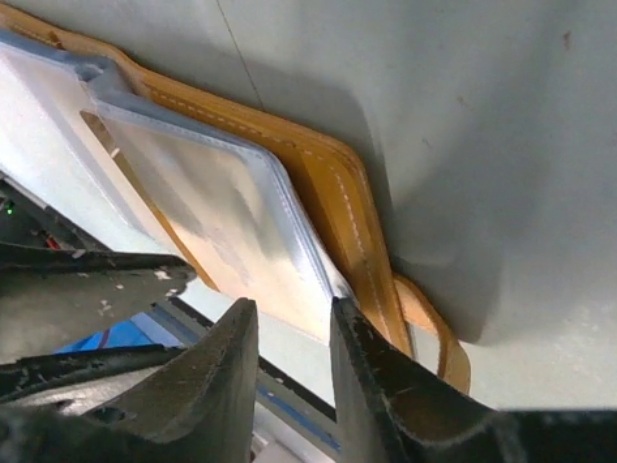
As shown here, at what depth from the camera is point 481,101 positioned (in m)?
0.074

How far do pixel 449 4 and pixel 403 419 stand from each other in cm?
5.1

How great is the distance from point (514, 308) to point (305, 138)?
50mm

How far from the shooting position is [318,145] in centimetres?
10.1

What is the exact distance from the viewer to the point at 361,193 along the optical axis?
104 millimetres

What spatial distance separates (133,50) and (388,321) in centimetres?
8.8

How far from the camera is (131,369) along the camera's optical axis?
0.437 ft

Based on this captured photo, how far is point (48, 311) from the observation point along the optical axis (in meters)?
0.155

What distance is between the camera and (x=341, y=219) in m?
0.113

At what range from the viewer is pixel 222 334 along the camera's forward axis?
11.2 cm

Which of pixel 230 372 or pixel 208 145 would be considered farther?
pixel 208 145

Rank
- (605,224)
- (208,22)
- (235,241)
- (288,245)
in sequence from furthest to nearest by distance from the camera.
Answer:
(235,241)
(288,245)
(208,22)
(605,224)

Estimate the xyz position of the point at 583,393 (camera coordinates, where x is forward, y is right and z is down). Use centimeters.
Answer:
(11.2, 5.5, 3.2)

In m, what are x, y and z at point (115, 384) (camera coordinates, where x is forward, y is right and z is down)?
(0.134, -0.047, 0.037)

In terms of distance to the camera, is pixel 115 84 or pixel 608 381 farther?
pixel 115 84

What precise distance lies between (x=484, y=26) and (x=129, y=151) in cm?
11.0

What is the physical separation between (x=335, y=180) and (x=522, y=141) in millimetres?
36

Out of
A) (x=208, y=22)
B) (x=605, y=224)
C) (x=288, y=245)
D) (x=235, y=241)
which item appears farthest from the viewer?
(x=235, y=241)

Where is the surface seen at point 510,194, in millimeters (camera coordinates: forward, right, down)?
(84, 30, -5)

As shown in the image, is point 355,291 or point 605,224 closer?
point 605,224

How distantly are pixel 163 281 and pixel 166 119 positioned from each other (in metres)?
0.053

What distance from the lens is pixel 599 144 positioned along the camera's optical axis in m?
0.067

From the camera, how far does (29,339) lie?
0.538ft
